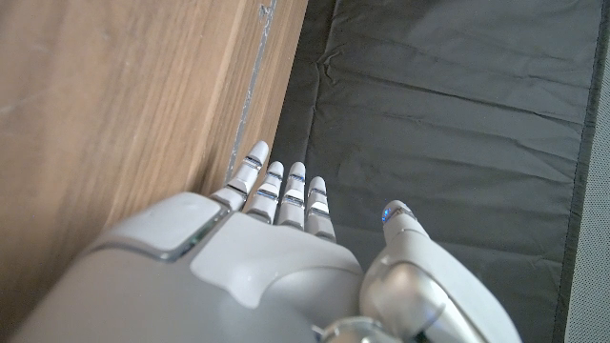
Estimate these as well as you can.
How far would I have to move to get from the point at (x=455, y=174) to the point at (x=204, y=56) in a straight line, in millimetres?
633 millimetres
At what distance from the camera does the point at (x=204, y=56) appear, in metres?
0.143 metres
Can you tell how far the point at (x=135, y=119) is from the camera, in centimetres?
9.9 centimetres
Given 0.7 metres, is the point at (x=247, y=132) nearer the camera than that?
yes
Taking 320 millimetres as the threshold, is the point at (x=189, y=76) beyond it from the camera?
no
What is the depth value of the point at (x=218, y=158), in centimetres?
20.9 centimetres
